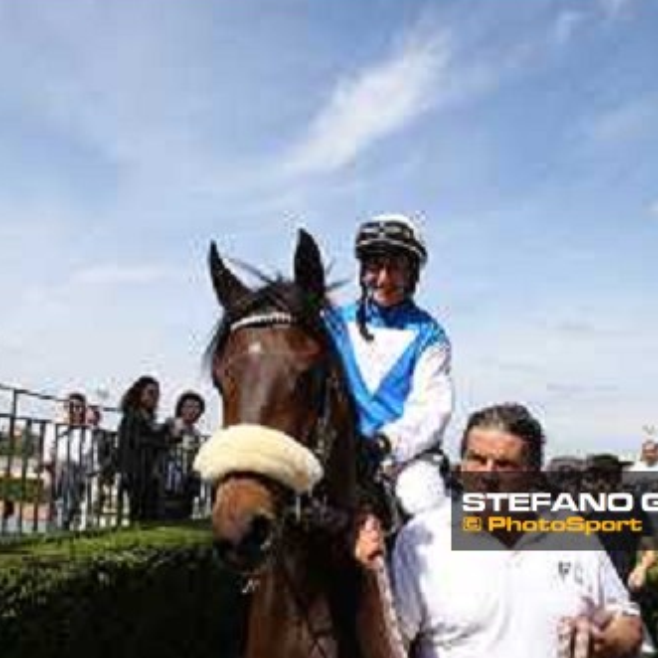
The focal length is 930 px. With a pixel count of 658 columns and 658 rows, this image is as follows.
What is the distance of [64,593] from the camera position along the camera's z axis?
516cm

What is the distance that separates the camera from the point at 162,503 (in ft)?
32.2

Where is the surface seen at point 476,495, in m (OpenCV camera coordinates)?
(0.45, 0.51, 2.82)

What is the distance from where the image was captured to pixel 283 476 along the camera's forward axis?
283 centimetres

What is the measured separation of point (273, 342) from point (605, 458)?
12.7 feet

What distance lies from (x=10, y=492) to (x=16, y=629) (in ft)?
10.4

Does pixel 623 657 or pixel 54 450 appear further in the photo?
pixel 54 450

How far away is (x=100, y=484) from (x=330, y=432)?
19.9 ft

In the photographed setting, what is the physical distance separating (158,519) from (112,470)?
983 millimetres

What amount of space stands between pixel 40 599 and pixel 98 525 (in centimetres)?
373

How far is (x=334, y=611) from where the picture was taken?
3.51m

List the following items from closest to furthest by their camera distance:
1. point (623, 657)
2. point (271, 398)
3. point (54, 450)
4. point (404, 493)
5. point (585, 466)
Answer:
point (623, 657), point (271, 398), point (404, 493), point (585, 466), point (54, 450)

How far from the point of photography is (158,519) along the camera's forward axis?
31.4 feet

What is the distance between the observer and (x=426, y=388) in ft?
13.0

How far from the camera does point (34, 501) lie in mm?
7827

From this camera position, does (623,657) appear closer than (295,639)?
Yes

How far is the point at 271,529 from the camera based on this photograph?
8.99ft

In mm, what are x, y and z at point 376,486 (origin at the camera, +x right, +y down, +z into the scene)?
(186, 614, 3598)

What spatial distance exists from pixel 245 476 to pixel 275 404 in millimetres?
356

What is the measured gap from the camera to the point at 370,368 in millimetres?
4056

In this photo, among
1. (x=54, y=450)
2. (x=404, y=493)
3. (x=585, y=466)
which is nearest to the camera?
(x=404, y=493)

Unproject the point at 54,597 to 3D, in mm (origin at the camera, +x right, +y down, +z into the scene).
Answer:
(-1507, 1473, 5016)
